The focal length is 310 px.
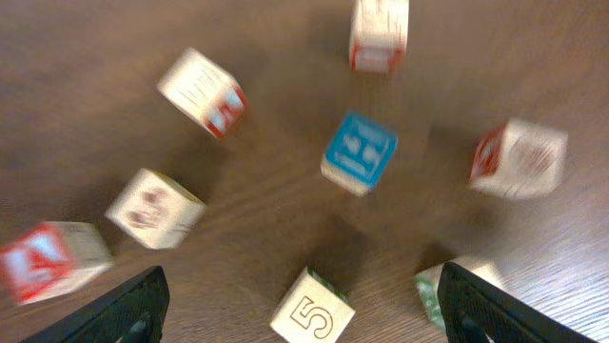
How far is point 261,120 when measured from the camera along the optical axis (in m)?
0.206

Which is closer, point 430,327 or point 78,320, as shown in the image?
point 78,320

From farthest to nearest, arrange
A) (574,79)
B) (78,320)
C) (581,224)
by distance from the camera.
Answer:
(574,79), (581,224), (78,320)

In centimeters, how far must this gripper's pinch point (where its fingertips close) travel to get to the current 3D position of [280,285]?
9.5

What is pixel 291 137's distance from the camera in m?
0.203

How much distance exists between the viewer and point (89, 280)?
0.611 feet

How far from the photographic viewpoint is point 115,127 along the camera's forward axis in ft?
0.677

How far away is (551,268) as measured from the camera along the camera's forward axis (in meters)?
0.183

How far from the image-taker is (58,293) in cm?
17.2

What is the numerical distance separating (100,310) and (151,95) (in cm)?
17.7

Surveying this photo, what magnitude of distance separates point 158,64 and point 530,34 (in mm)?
263

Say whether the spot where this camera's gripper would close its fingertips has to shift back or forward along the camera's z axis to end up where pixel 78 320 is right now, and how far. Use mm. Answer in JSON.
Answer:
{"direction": "back", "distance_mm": 32}

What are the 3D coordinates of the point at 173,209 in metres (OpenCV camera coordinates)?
(-0.069, 0.019, 0.163)

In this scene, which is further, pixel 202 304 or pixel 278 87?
pixel 278 87

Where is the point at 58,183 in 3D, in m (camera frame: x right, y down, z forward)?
(-0.160, 0.007, 0.199)

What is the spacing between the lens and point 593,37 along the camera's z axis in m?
0.215

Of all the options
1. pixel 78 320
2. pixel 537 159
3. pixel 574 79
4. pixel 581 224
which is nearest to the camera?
pixel 78 320

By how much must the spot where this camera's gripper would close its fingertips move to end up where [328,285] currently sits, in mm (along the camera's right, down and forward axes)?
(14, 27, 72)

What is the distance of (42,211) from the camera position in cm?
19.5

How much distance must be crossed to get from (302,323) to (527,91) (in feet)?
0.679

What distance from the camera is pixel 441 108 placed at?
8.09 inches

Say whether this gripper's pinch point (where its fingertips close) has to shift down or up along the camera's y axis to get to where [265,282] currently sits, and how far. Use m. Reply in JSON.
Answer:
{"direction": "down", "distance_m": 0.032}

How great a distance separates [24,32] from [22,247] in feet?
0.540

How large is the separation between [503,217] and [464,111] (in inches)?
2.83

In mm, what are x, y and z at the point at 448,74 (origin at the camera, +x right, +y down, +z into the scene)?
(99, -67, 211)

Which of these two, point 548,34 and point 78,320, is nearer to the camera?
point 78,320

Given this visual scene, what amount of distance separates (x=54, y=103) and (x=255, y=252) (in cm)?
17.4
